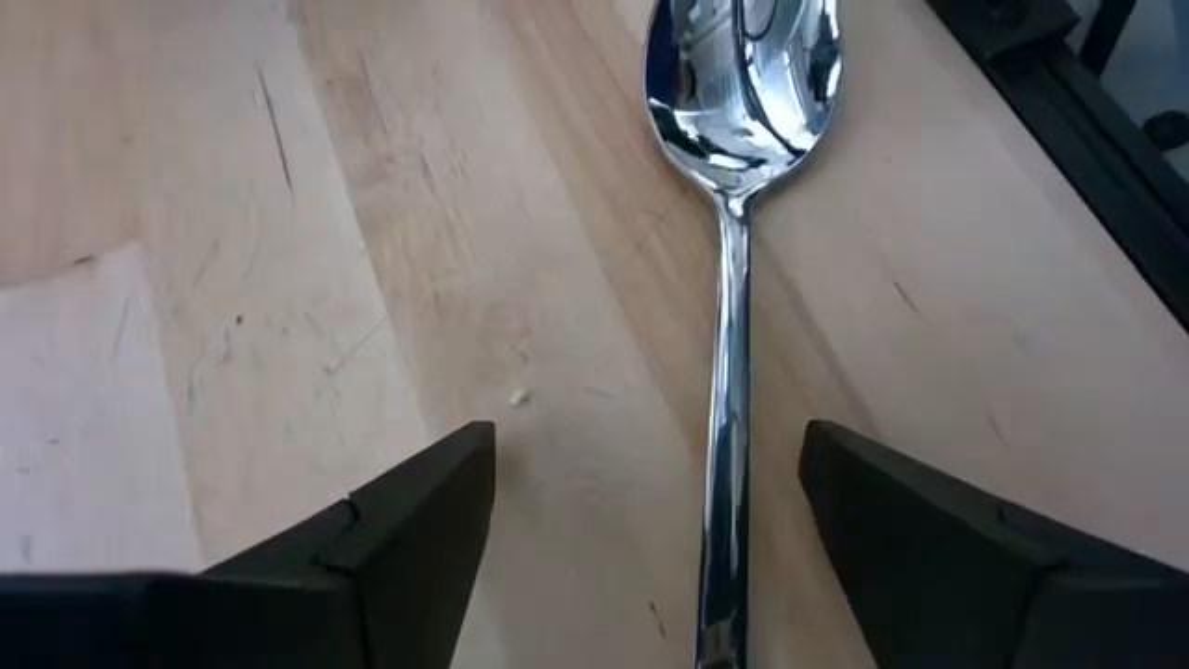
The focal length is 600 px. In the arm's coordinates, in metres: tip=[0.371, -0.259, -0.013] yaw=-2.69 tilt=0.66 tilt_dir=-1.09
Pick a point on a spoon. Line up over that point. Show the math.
Spoon: at (745, 54)
Where the gripper would land: (655, 445)
Error right in the picture ≈ 0.018 m
Error up in the picture ≈ 0.072 m
Picture right, in the arm's axes = (cos(yaw), sin(yaw)) = (cos(-2.69), sin(-2.69)) = (-0.900, -0.436)
Picture up, in the arm's axes = (-sin(yaw), cos(yaw)) = (0.436, -0.900)
Move = error right * picture right + error up * picture up = 0.018 * (-0.900, -0.436) + 0.072 * (0.436, -0.900) = (0.015, -0.073) m
Target = tip + move = (0.371, -0.259) + (0.015, -0.073) = (0.386, -0.332) m
Length of the move = sqrt(0.015^2 + (-0.073)^2) = 0.075 m
Lined up before the move (within 0.02 m)? 0.075 >= 0.02, so no
